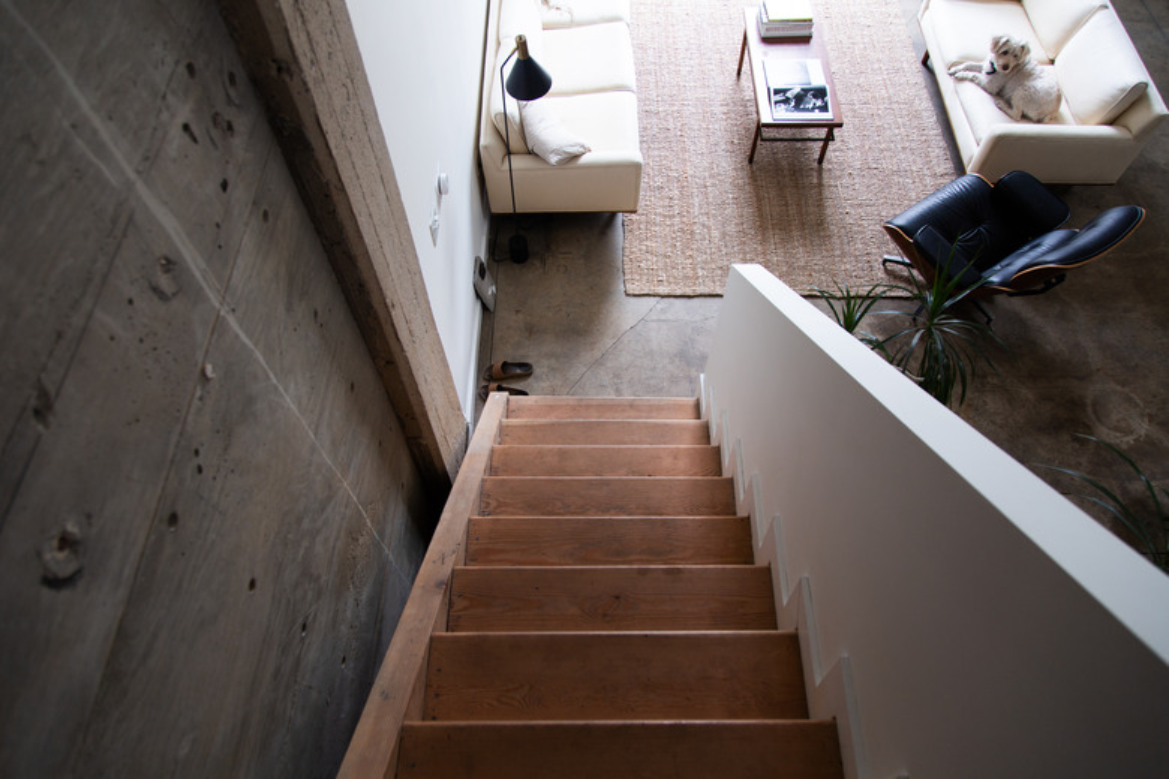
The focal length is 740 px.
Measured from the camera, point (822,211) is 439 cm away.
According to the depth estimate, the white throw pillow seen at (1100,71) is 397 cm from the camera.
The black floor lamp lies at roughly 318 cm from the camera.
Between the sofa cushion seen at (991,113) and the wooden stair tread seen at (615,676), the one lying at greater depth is the sofa cushion.
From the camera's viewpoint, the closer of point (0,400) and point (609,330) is point (0,400).
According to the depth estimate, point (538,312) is 411 cm from the camera.
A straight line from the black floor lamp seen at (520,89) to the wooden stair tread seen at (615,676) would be 238 cm long.
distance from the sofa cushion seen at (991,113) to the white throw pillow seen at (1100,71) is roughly 53 cm
